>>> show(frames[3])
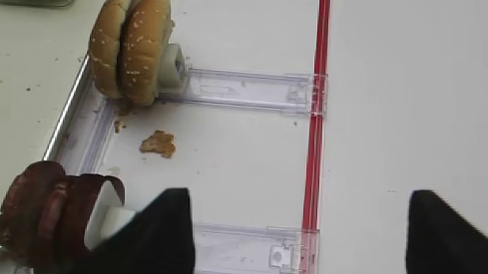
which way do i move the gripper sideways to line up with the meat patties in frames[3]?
Left.
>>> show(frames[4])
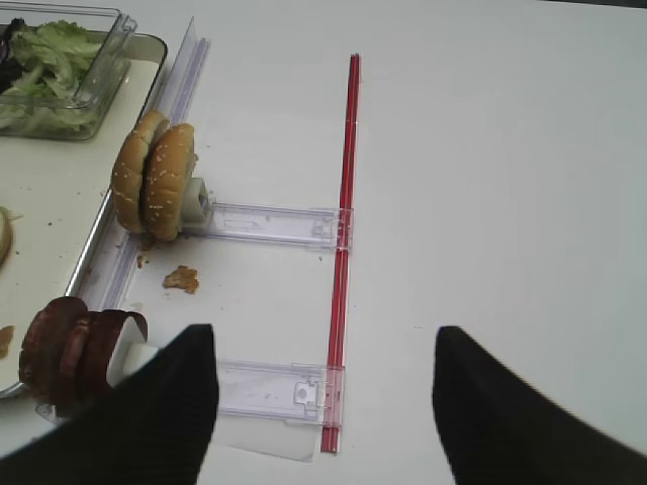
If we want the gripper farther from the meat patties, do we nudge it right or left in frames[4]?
Right.
